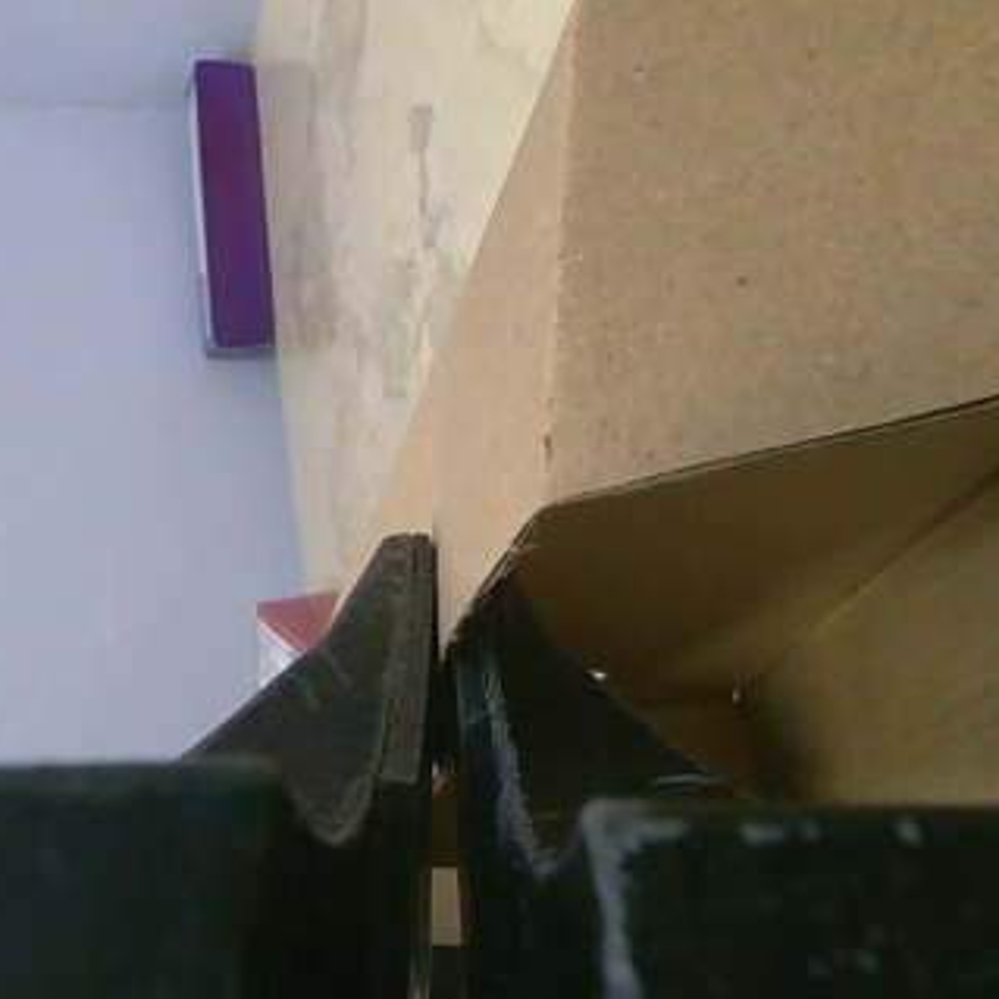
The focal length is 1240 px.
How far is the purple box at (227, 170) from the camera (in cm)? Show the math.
Physical size: about 19.0 cm
Edge pixels: (220, 63), (241, 353)
Apparent size = sqrt((241 - 220)^2 + (353 - 63)^2) = 291 px
Depth = focal length * physical size / apparent size = 1240 * 19.0 / 291 = 81.0 cm
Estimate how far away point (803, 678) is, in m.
0.239
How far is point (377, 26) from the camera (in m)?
0.506
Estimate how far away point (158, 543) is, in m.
0.771
